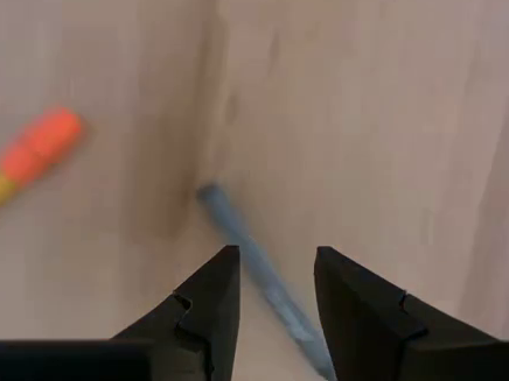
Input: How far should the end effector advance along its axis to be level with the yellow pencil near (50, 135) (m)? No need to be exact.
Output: That'd be 0.01 m.
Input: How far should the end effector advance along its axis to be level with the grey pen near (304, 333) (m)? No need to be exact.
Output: That'd be 0.01 m.
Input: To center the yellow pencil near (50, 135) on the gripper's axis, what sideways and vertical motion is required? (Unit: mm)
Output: It's 66 mm left and 34 mm up in the gripper's frame.
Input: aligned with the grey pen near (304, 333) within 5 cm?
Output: yes
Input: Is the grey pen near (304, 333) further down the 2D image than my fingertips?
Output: Yes.
